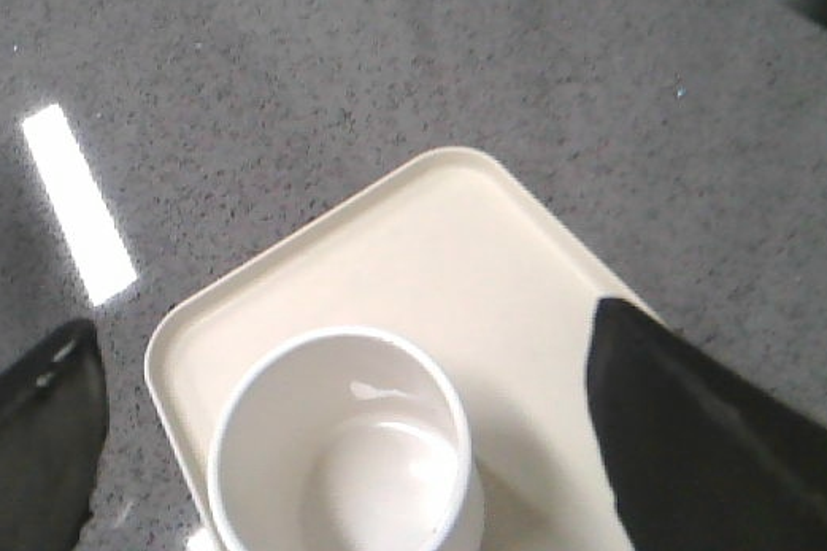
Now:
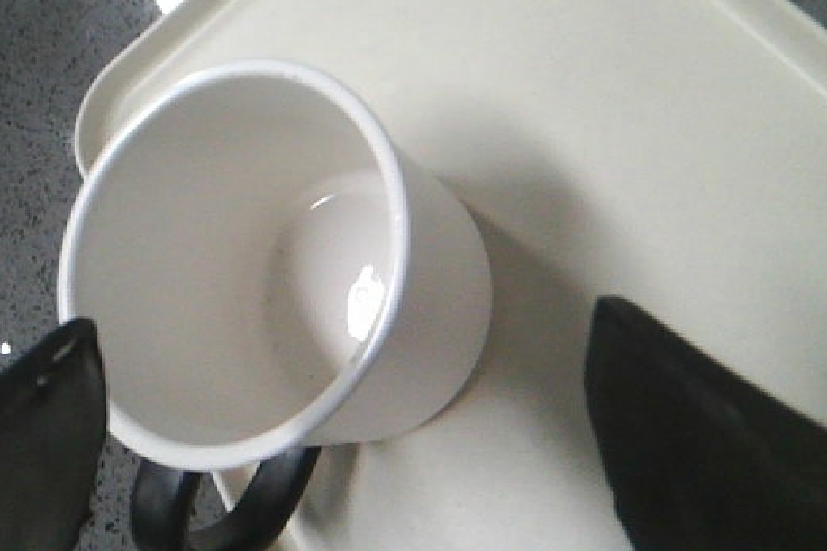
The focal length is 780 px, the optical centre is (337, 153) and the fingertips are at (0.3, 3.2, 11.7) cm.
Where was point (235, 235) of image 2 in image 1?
[294, 451]
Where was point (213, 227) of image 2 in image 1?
[284, 443]
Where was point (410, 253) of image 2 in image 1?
[470, 462]
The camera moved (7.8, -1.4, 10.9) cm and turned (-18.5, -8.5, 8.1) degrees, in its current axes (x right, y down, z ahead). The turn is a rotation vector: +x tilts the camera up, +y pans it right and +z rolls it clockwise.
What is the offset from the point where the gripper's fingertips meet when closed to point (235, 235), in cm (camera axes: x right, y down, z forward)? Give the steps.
In image 1: (294, 451)
Lens distortion: small
Corrected for the turn = (294, 451) rotated by (18.5, 8.5, -8.1) degrees = (432, 182)
Shift in x = 432 - 235 = 197 px
Pixels from centre = 432 - 337 = 95 px
Depth = (focal length * move right - pixels from centre * move ahead) / shift = (780 * 7.8 - 95 * 10.9) / 197 = (6084 - 1035.5) / 197 = 5048.5 / 197 = 25.6 cm
Right of the camera = (x - centre x) * depth / focal length = (235 - 337) * 25.6 / 780 = -3.3 cm
Down from the camera = (y - centre y) * depth / focal length = (235 - 153) * 25.6 / 780 = 2.7 cm
Offset = (right, down, depth) - fingertips = (-3.3, 2.7, 25.6) - (0.3, 3.2, 11.7) = (-3.6, -0.5, 13.9) cm
If I closed now, would that point be between the fingertips? no
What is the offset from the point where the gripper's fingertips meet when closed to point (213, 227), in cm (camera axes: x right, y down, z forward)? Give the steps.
In image 1: (284, 443)
Lens distortion: small
Corrected for the turn = (284, 443) rotated by (18.5, 8.5, -8.1) degrees = (422, 176)
Shift in x = 422 - 213 = 209 px
Pixels from centre = 422 - 337 = 85 px
Depth = (focal length * move right - pixels from centre * move ahead) / shift = (780 * 7.8 - 85 * 10.9) / 209 = (6084 - 926.5) / 209 = 5157.5 / 209 = 24.7 cm
Right of the camera = (x - centre x) * depth / focal length = (213 - 337) * 24.7 / 780 = -3.9 cm
Down from the camera = (y - centre y) * depth / focal length = (227 - 153) * 24.7 / 780 = 2.3 cm
Offset = (right, down, depth) - fingertips = (-3.9, 2.3, 24.7) - (0.3, 3.2, 11.7) = (-4.2, -0.9, 13.0) cm
If I closed now, would that point be between the fingertips? no
